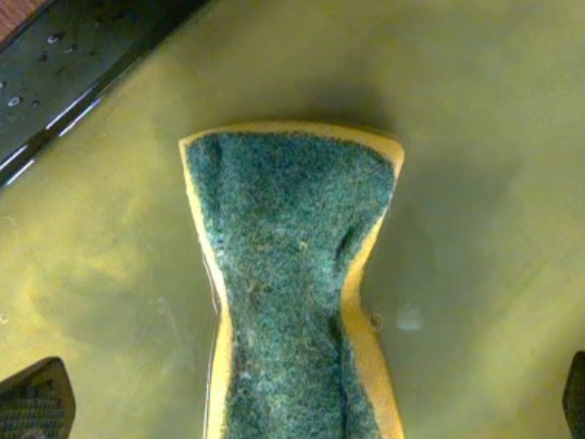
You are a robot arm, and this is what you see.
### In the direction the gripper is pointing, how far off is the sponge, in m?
0.033 m

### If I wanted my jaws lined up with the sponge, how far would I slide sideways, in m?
left 0.006 m

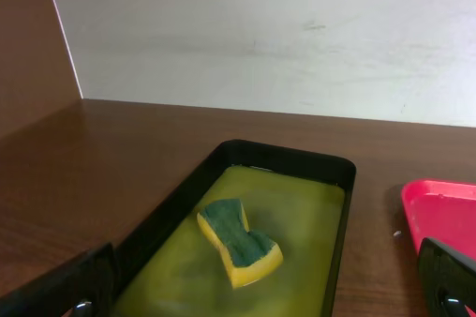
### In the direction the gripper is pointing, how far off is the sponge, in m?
0.140 m

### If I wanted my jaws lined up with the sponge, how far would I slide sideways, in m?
left 0.016 m

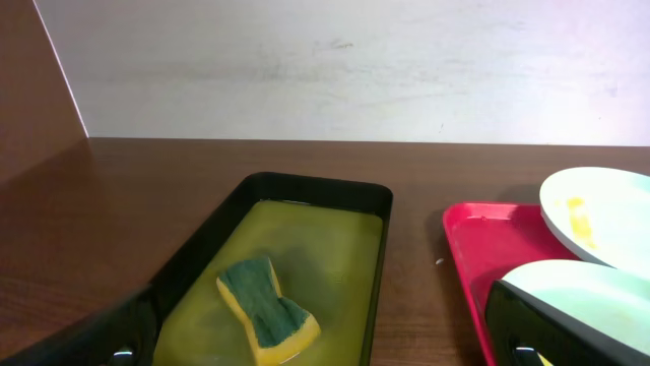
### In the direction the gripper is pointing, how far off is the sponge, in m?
0.107 m

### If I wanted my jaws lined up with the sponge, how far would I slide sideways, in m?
left 0.032 m

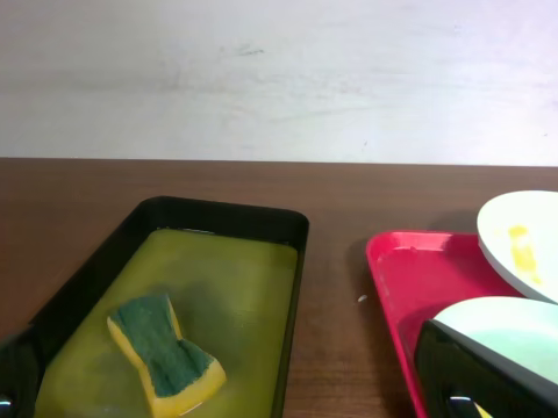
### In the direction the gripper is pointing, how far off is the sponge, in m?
0.107 m

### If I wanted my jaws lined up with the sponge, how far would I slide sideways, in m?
left 0.032 m

